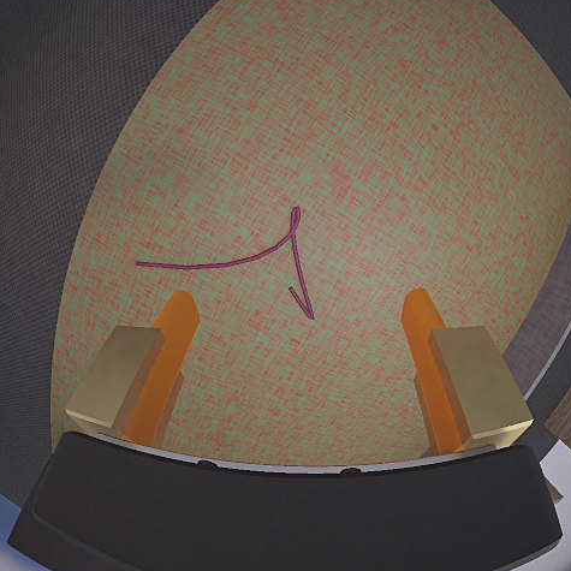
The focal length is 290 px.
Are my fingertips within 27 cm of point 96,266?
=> Nope.
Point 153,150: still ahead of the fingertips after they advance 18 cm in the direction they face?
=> Yep.
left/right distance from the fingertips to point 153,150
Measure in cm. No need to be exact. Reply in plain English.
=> Taken left-right from the claw, point 153,150 is located 20 cm left.
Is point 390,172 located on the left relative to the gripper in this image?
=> Nope.
